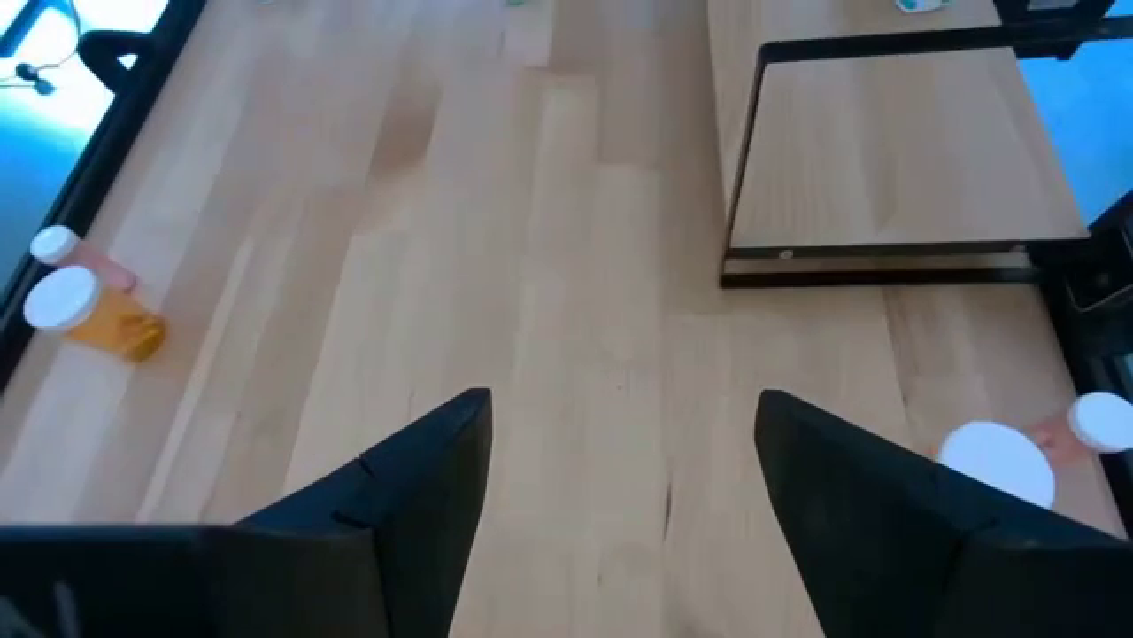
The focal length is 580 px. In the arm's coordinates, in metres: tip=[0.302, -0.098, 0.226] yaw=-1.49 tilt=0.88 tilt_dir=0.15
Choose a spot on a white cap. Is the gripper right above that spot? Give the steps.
White cap: pixel (988, 452)
Where the gripper would land: (630, 577)
Gap right in the image ≈ 0.163 m
Gap up in the image ≈ 0.041 m
Image right, in the arm's axes = (cos(yaw), sin(yaw)) = (cos(-1.49), sin(-1.49)) = (0.081, -0.997)
Image up, in the arm's axes = (-sin(yaw), cos(yaw)) = (0.997, 0.081)
Move = gap right × image right + gap up × image up = 0.163 × (0.081, -0.997) + 0.041 × (0.997, 0.081) = (0.054, -0.159) m
Goal = tip + move = (0.302, -0.098) + (0.054, -0.159) = (0.356, -0.257) m
Distance to move = √(0.054² + (-0.159)²) = 0.168 m
Lined up (within 0.02 m)? 0.168 ≥ 0.02, so no
